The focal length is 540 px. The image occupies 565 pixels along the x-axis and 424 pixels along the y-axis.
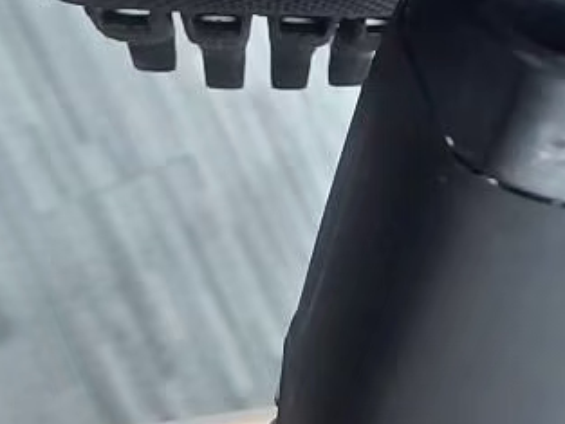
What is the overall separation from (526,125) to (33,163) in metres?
0.858

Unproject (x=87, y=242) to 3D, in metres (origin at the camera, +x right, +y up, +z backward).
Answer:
(-0.294, -0.045, -0.835)

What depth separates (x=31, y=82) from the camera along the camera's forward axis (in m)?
0.837

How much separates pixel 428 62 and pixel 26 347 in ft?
2.571

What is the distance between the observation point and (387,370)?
0.054m

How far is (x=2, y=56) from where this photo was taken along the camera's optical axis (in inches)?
32.02

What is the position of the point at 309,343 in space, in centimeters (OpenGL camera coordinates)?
(0.3, -1.5, -6.5)

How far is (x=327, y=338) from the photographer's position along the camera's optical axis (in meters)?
0.061

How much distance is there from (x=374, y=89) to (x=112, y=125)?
3.040 ft

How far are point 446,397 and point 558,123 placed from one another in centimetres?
2.7

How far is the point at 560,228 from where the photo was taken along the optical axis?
0.044 metres

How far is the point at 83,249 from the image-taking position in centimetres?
82.7

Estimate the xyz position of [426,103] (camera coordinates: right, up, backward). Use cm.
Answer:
(1.3, 0.9, -4.6)

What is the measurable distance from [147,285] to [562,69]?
2.915 ft

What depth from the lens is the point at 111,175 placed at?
0.892 metres

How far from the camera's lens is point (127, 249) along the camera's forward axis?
87.7 centimetres

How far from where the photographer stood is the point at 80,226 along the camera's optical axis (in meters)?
0.832

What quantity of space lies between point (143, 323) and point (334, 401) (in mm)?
848
